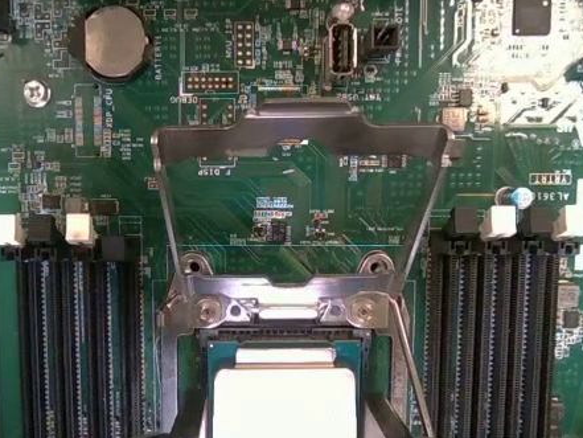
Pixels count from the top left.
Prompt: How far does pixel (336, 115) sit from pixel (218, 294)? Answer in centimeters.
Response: 7.1

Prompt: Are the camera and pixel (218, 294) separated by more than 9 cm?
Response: Yes

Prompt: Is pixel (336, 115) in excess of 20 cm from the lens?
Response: No

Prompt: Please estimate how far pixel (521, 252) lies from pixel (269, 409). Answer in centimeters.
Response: 8.2

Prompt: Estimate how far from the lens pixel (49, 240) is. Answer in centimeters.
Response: 13.4

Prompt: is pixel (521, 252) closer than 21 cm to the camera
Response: Yes

